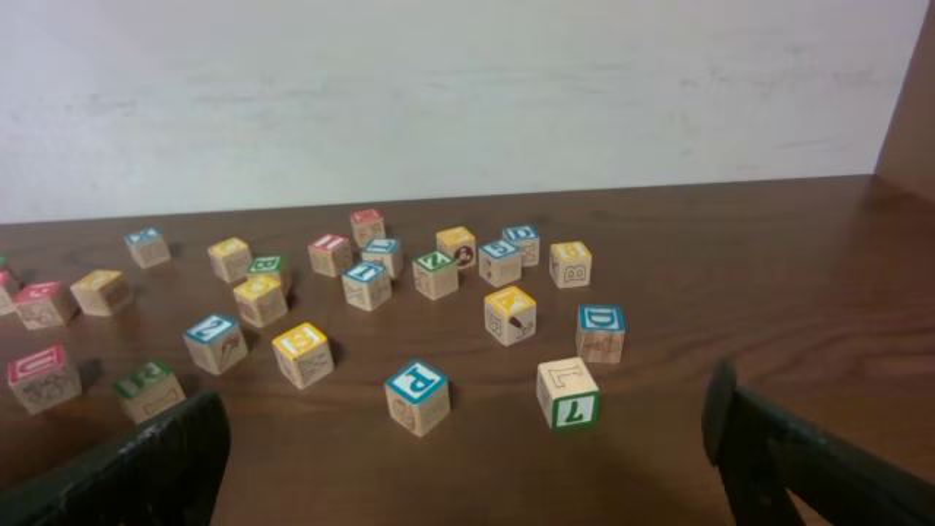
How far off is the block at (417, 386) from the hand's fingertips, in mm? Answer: 207
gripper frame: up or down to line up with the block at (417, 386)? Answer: down
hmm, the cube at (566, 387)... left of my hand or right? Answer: right
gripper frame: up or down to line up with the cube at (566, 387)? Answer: down
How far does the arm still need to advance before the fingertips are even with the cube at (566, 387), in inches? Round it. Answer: 6
